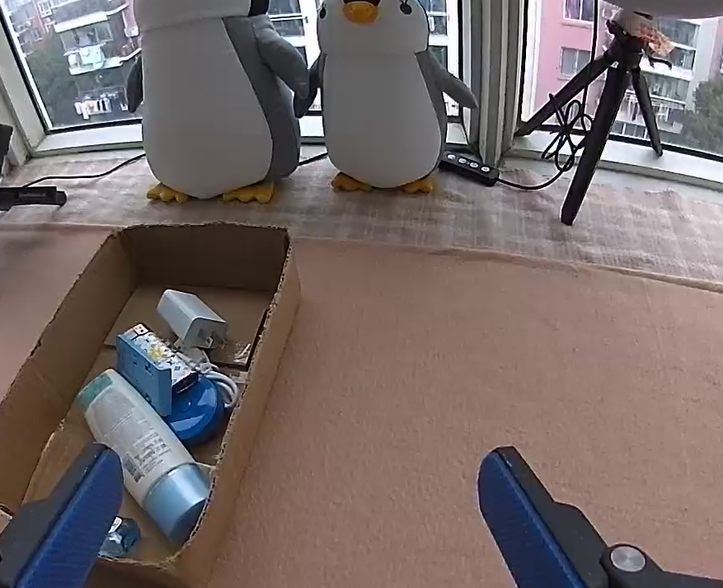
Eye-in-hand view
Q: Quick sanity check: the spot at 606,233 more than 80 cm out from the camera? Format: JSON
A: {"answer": false}
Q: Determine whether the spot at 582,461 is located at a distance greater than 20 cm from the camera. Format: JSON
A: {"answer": true}
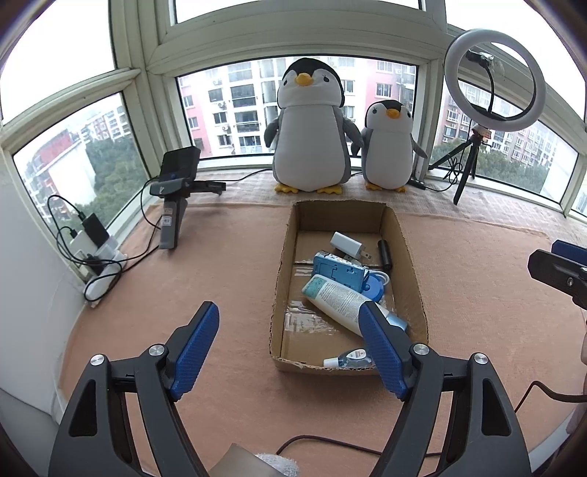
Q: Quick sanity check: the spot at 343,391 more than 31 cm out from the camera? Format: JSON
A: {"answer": false}
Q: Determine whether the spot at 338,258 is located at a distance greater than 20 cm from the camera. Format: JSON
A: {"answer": true}
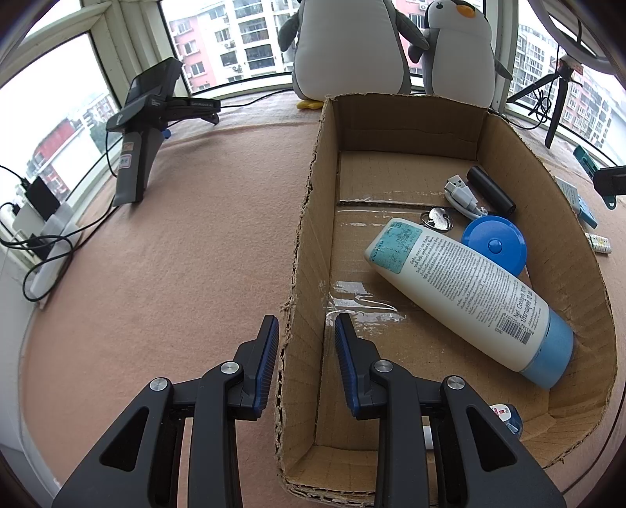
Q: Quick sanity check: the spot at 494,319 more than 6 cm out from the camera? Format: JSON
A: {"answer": true}
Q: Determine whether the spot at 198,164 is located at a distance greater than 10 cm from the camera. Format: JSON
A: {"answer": true}
